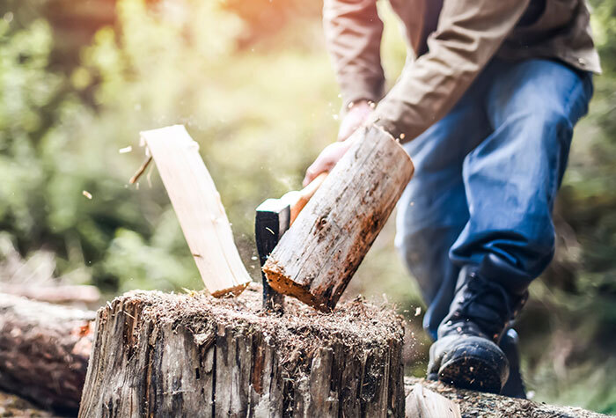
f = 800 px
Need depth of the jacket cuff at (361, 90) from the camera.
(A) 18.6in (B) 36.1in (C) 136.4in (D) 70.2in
D
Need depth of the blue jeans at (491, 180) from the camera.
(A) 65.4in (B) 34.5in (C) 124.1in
A
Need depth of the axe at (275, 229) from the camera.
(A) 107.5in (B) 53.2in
B
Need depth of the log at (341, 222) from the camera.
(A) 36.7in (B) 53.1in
B
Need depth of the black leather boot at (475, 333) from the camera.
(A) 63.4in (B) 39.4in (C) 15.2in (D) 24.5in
A
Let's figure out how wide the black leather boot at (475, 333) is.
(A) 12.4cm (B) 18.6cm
A
